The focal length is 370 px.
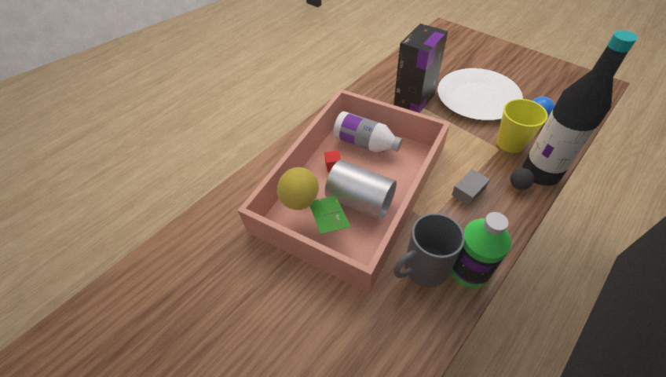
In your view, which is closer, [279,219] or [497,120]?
[279,219]

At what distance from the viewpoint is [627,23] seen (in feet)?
7.156

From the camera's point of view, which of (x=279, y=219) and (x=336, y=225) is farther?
(x=279, y=219)

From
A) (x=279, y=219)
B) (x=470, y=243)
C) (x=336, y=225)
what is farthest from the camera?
(x=279, y=219)

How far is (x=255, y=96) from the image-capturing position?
1925 millimetres

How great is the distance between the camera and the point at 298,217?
2.357 ft

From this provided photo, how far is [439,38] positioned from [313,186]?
0.434 meters

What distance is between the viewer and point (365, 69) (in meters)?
2.023

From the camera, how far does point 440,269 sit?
57.0 cm

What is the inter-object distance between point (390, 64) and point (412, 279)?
63.8 centimetres

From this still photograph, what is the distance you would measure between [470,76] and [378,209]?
523 mm

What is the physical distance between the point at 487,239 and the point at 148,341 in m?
0.550

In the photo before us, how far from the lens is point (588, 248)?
1306 mm

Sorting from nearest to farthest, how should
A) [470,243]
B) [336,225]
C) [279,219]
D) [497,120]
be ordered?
[470,243] < [336,225] < [279,219] < [497,120]

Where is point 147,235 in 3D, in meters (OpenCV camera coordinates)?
(-0.722, 0.182, 1.428)

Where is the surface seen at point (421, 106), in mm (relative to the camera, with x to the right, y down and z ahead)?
(211, -196, 877)

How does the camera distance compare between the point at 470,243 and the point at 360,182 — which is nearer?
the point at 470,243

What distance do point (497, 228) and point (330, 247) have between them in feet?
0.956

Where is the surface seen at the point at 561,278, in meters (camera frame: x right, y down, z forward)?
(0.773, 0.304, 1.243)

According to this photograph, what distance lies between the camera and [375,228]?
2.280ft

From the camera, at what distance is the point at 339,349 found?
569 mm

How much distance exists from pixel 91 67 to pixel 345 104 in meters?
2.024

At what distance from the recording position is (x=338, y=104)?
0.843 metres
